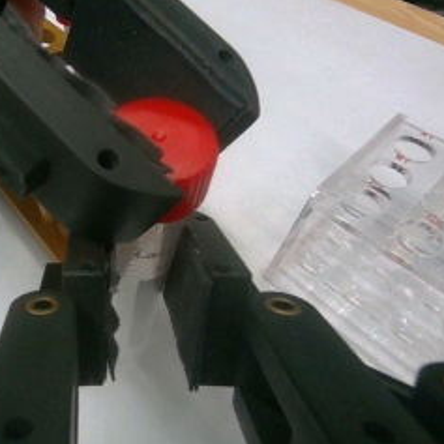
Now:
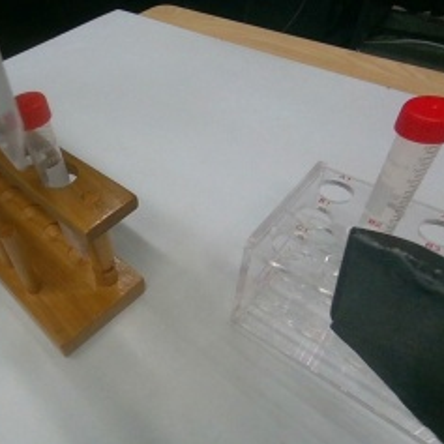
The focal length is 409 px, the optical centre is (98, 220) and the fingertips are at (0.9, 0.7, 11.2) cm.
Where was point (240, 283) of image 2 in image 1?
[291, 236]
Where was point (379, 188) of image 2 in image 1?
out of view
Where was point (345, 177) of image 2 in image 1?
[427, 134]
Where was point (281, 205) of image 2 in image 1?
[356, 155]
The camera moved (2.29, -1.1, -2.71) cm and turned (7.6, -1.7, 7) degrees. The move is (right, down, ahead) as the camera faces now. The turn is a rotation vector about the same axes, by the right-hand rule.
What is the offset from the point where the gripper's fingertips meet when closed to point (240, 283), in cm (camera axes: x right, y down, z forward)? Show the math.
Same point in image 1: (291, 236)
Lens distortion: small
With the camera's turn undone = (291, 236) rotated by (-7.6, 1.7, -7) degrees = (312, 266)
Disparity in x = 312 − 240 = 72 px
Pixels from centre = 312 − 98 = 214 px
Depth = (focal length × move right − pixels from centre × move ahead) ÷ disparity = (409 × 2.29 − 214 × (-2.71)) ÷ 72 = (936.61 − (-579.94)) ÷ 72 = 1516.55 ÷ 72 = 21.1 cm
Right of the camera = (x − centre x) × depth ÷ focal length = (240 − 98) × 21.1 ÷ 409 = 7.3 cm
Down from the camera = (y − centre y) × depth ÷ focal length = (283 − 220) × 21.1 ÷ 409 = 3.3 cm
From the fingertips = (right, down, depth) − fingertips = (7.3, 3.3, 21.1) − (0.9, 0.7, 11.2) = (6.4, 2.6, 9.9) cm
Between the fingers? no
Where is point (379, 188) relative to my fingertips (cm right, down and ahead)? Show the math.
Same point in image 1: out of view, so can't triangulate
Depth ≈ 19.3 cm
Right of the camera ≈ 13.4 cm
Down from the camera ≈ -1.6 cm
From the fingertips = (right, down, depth) − fingertips = (13.4, -1.6, 19.3) − (0.9, 0.7, 11.2) = (12.5, -2.3, 8.1) cm
Between the fingers? no
